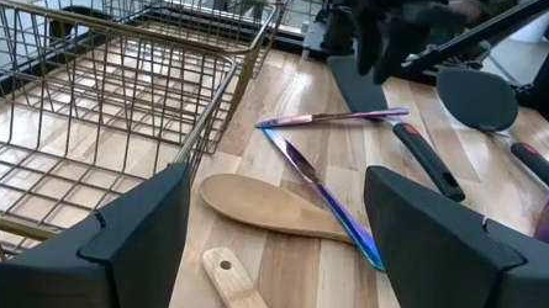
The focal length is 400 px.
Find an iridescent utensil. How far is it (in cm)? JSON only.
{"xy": [283, 145], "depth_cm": 45.2}
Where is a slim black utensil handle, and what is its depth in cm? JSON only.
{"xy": [408, 134], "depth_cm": 47.6}
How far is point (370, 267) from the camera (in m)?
0.321
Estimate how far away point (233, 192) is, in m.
0.365
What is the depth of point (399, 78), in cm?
75.7
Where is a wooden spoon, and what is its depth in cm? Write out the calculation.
Location: (258, 203)
Endpoints: (201, 184), (347, 233)
Apparent span = √((347 − 201)² + (233 − 184)²) = 154 px
Real span ≈ 13.5 cm
Distance = focal length × real span ÷ apparent span = 400 × 13.5 ÷ 154 = 35.1 cm
